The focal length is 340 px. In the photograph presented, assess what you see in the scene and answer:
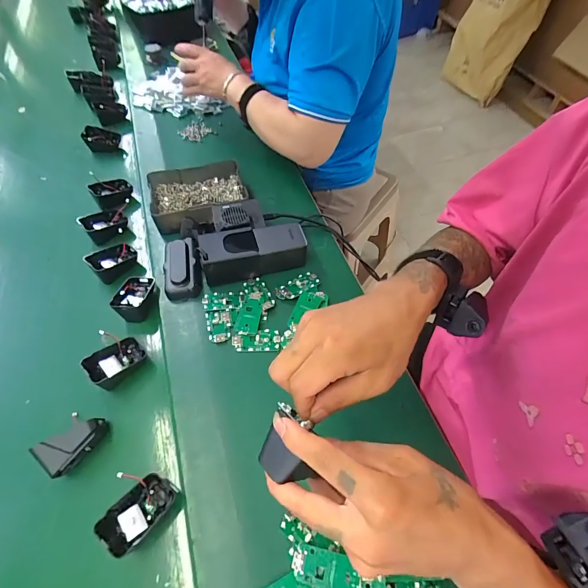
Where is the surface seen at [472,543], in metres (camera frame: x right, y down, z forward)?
(0.105, 0.147, 0.200)

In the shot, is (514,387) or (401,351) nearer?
(401,351)

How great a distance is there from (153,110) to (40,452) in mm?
739

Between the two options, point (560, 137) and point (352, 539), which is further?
point (560, 137)

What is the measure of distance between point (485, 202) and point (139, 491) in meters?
0.48

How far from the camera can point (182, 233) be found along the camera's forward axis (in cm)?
56.4

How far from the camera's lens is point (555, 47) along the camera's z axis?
5.857 feet

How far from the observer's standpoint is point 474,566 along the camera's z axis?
0.670 feet

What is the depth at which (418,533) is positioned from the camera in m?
0.19

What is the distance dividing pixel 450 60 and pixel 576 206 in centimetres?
227.4

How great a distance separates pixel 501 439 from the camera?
351 mm

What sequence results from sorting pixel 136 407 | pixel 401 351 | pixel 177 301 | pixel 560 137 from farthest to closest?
pixel 177 301
pixel 136 407
pixel 560 137
pixel 401 351

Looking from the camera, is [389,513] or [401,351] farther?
[401,351]

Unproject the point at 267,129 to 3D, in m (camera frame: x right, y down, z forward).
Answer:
(-0.045, -0.275, 0.571)

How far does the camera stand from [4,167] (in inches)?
27.68

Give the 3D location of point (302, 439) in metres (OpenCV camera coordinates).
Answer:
(0.006, 0.096, 0.225)

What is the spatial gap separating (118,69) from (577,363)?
1.22 metres

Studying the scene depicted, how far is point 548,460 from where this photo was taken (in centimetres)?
27.6

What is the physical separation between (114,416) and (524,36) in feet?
8.57

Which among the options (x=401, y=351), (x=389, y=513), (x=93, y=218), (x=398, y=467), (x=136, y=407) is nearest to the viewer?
(x=389, y=513)

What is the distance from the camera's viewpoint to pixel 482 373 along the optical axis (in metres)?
0.39

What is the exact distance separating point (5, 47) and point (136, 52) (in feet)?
2.46

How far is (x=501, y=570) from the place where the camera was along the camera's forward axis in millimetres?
205
